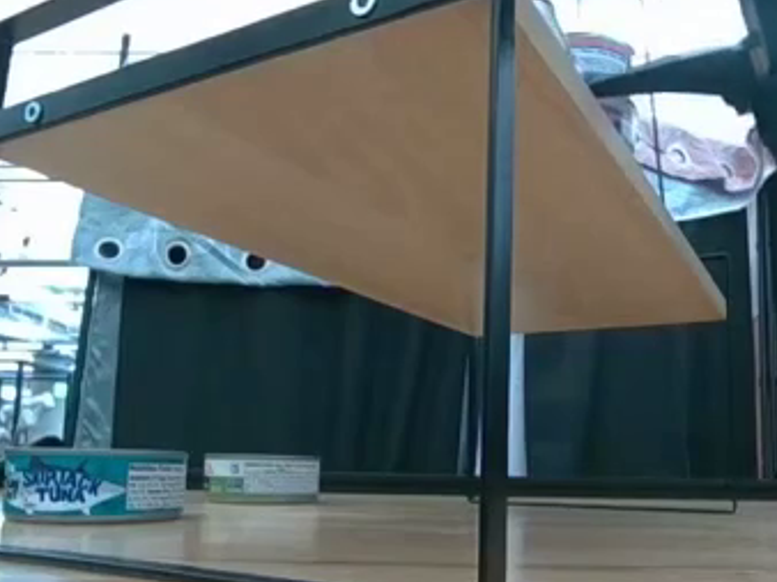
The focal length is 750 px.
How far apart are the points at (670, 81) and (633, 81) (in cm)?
1.6
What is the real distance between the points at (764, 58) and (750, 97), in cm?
1.6
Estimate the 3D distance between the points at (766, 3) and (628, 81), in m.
0.062
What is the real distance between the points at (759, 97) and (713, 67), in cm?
2.3
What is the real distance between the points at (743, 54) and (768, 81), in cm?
1.8
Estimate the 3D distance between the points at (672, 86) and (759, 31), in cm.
4.3
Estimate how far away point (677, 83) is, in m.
0.321
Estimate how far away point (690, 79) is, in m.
0.317
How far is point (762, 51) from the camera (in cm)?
31.9
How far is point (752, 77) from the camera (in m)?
0.319
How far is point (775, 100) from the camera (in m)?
0.306
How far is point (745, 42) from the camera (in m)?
0.319
